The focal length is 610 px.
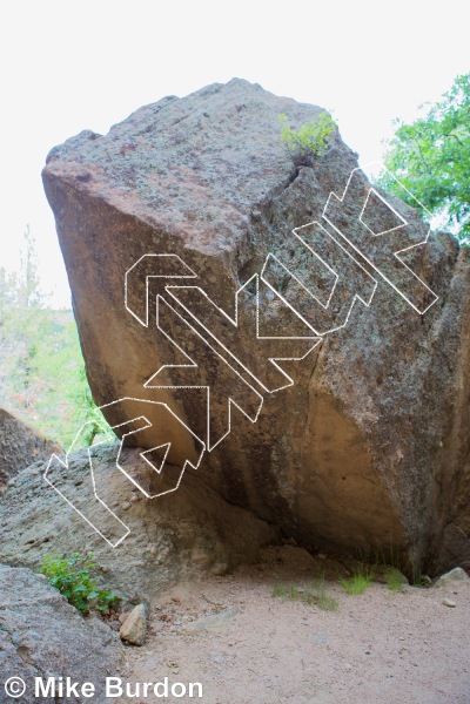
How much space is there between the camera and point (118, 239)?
3.28 meters

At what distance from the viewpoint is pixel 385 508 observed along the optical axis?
142 inches

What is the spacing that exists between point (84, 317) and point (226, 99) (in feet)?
6.26

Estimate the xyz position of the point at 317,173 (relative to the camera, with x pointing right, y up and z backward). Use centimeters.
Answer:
(51, 111, -376)

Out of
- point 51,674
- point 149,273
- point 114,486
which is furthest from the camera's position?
point 114,486

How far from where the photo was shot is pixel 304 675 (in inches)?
102

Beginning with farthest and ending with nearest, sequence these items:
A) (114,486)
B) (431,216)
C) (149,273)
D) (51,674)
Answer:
(431,216) → (114,486) → (149,273) → (51,674)

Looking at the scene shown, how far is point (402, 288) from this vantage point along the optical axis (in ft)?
12.7

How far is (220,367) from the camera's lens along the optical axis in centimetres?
337

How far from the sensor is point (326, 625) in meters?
3.09

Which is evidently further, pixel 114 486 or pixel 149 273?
pixel 114 486

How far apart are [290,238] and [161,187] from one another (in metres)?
0.79

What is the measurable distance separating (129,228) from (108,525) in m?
1.73

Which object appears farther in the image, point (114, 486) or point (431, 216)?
point (431, 216)

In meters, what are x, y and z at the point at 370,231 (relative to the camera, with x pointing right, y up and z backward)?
(0.86, 0.76, -3.85)

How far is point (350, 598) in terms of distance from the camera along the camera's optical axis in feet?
11.4

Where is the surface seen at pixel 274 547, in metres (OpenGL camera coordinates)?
(0.26, -1.30, -4.04)

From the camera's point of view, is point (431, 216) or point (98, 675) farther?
point (431, 216)

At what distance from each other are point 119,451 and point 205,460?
67cm

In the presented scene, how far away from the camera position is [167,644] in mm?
2865

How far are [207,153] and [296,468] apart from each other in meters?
1.98

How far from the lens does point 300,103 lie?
14.1 feet

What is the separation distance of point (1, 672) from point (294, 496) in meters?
2.05
